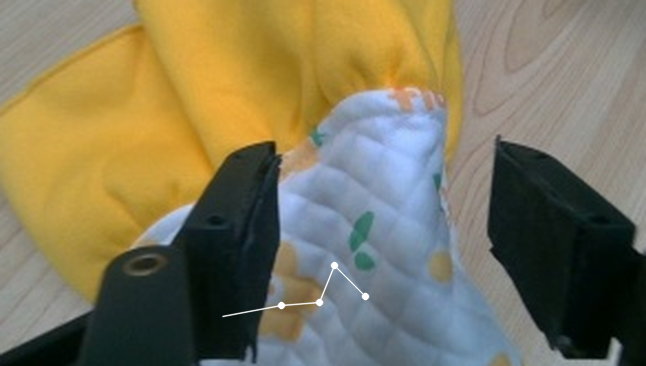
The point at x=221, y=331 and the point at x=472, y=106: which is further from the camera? The point at x=472, y=106 is further away.
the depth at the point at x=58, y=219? Looks like 15.9 cm.
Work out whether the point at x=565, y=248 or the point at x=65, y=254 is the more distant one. It would be the point at x=65, y=254.
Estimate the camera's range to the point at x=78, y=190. Its depth is about 15.9 cm.
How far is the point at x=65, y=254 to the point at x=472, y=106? Approximately 16.6 cm.
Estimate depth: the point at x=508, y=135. Approximately 20.1 cm.
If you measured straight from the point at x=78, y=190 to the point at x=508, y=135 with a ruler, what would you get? My estimate is 16.7 cm.
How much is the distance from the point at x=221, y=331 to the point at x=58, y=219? Best guess: 11.1 cm.
